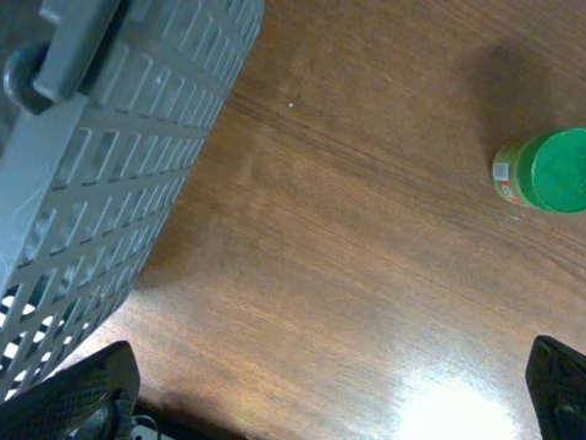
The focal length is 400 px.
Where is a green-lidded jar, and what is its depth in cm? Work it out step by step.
Position in the image: (556, 170)
Opposite edges: (553, 132), (553, 212)
Apparent span = 212 - 132 = 80 px
Physical span ≈ 6.1 cm
Depth = focal length · physical span / apparent span = 400 · 6.1 / 80 = 30.5 cm
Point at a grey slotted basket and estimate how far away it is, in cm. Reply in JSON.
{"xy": [99, 157], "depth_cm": 18.3}
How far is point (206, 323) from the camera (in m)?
0.412
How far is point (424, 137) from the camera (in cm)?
38.5
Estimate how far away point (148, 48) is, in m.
0.174
